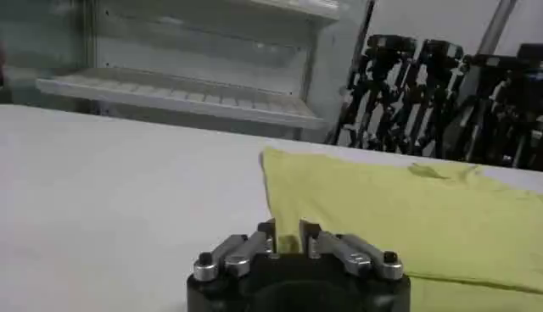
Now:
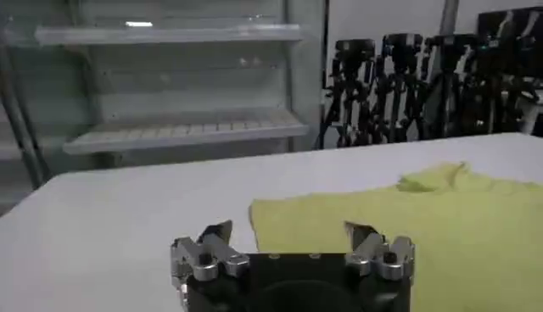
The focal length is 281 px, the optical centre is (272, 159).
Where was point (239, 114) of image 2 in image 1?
[248, 92]
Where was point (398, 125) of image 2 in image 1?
[416, 142]
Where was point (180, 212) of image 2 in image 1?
[144, 185]
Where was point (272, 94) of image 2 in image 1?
[287, 79]
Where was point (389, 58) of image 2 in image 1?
[423, 66]
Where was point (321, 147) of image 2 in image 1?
[334, 143]
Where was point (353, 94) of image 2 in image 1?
[377, 97]
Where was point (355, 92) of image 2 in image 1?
[380, 96]
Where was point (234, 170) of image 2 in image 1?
[232, 147]
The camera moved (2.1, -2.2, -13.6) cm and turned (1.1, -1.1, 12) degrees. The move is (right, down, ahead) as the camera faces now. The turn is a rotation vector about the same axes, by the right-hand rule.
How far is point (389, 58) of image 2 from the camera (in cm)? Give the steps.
In image 1: (423, 66)
Lens distortion: small
Without the rotation = (423, 66) rotated by (-1.1, 1.1, -12) degrees = (407, 41)
Disparity in x = 407 − 389 = 18 px
Pixels from centre = 407 − 272 = 135 px
Depth = (focal length × move right − pixels from centre × move ahead) ÷ disparity = (281 × 2.1 − 135 × (-13.6)) ÷ 18 = (590.1 − (-1836)) ÷ 18 = 2426.1 ÷ 18 = 134.8 cm
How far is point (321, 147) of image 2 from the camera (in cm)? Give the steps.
In image 1: (334, 143)
Lens distortion: small
Without the rotation = (334, 143) rotated by (-1.1, 1.1, -12) degrees = (335, 135)
Disparity in x = 335 − 321 = 14 px
Pixels from centre = 335 − 272 = 63 px
Depth = (focal length × move right − pixels from centre × move ahead) ÷ disparity = (281 × 2.1 − 63 × (-13.6)) ÷ 14 = (590.1 − (-856.8)) ÷ 14 = 1446.9 ÷ 14 = 103.4 cm
